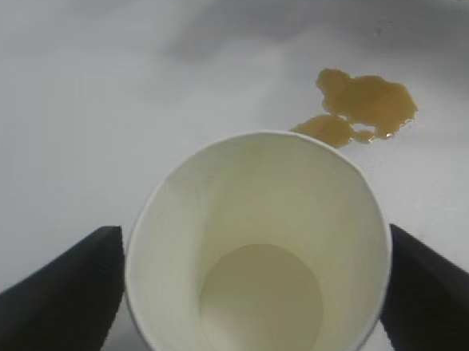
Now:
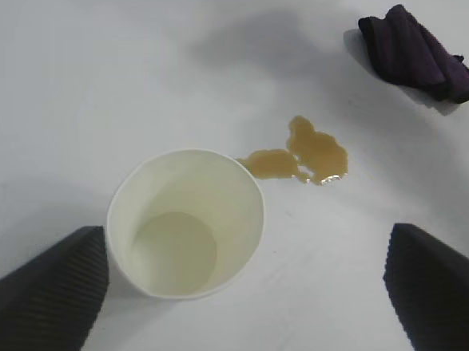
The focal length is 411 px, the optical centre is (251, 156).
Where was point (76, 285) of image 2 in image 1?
on the gripper
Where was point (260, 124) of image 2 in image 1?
[282, 98]
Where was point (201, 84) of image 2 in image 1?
[194, 83]
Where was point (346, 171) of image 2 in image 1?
[415, 108]
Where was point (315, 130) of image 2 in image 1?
[352, 77]
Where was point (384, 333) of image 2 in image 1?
out of view
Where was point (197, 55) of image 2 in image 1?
[177, 55]
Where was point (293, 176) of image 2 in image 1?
[351, 140]
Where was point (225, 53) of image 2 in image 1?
[208, 40]
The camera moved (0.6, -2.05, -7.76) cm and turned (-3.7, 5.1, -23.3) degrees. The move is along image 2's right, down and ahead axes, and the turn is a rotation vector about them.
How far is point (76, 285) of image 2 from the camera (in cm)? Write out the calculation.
In image 1: it moves with the camera, so can't triangulate
Depth by eye ≈ 10.3 cm
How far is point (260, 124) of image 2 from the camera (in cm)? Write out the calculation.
In image 1: (282, 98)
Lens distortion: small
With the camera's turn undone = (282, 98) rotated by (3.7, -5.1, 23.3) degrees = (272, 82)
Disparity in y = 82 - 124 = -42 px
Pixels from centre = 82 - 156 = -74 px
Depth = (focal length · move down - pixels from centre · move ahead) / disparity = (411 · (-2.05) - (-74) · (-7.76)) / (-42) = (-842.55 - 574.24) / (-42) = -1416.79 / (-42) = 33.7 cm
